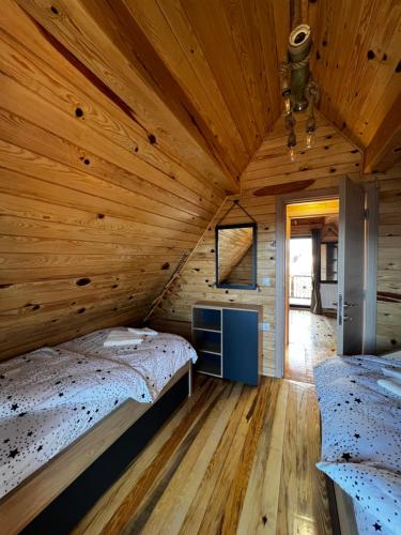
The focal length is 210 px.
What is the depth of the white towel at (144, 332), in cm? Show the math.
Edges: (129, 331), (157, 331)
Actual span: about 28.5 cm
Span in pixels = 157 - 129 = 28 px
Depth = focal length * actual span / span in pixels = 210 * 28.5 / 28 = 213.8 cm
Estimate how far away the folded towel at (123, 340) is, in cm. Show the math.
Edges: (104, 340), (143, 338)
Actual span: about 35.4 cm
Span in pixels = sqrt((143 - 104)^2 + (340 - 338)^2) = 39 px
Depth = focal length * actual span / span in pixels = 210 * 35.4 / 39 = 190.6 cm
